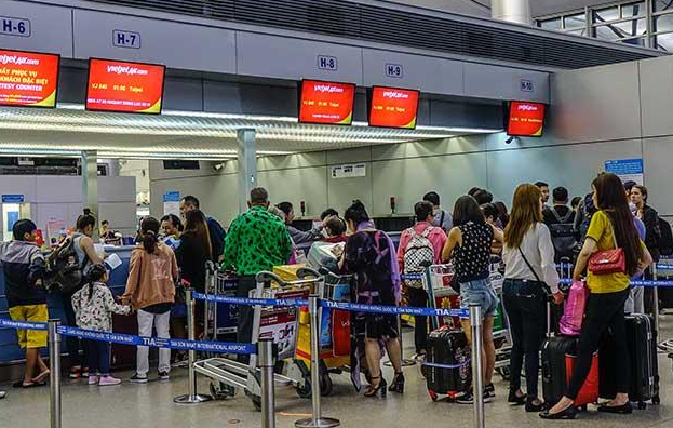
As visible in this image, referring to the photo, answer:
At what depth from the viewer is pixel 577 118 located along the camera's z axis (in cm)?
1480

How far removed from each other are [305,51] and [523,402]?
666cm

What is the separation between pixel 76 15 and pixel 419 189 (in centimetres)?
822

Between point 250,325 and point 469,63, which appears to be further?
point 469,63

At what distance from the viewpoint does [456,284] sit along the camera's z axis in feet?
24.8

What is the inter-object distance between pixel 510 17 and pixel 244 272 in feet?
39.8

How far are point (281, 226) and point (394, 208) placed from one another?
9.23 m

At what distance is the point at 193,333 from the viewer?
781 centimetres

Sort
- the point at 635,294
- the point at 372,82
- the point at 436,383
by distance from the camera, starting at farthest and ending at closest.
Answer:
the point at 372,82, the point at 635,294, the point at 436,383

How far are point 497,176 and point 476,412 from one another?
10737 millimetres

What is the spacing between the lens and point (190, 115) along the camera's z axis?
12.0 metres

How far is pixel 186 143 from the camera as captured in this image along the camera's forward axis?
53.7ft

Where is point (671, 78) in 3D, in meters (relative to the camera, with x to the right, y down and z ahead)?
(4.87, -1.97, 13.34)

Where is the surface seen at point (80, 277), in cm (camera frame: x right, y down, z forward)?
(-227, 56, 828)

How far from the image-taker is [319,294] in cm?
719

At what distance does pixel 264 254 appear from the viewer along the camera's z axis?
789 cm

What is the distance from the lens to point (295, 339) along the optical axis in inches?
282

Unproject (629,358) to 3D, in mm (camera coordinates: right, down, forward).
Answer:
(2002, 986, 6316)

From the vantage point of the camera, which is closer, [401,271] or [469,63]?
[401,271]

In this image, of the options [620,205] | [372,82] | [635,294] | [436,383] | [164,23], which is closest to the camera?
[620,205]

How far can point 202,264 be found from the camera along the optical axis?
9.26 metres

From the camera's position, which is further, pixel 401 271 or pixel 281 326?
pixel 401 271

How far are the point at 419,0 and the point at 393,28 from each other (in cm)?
1668
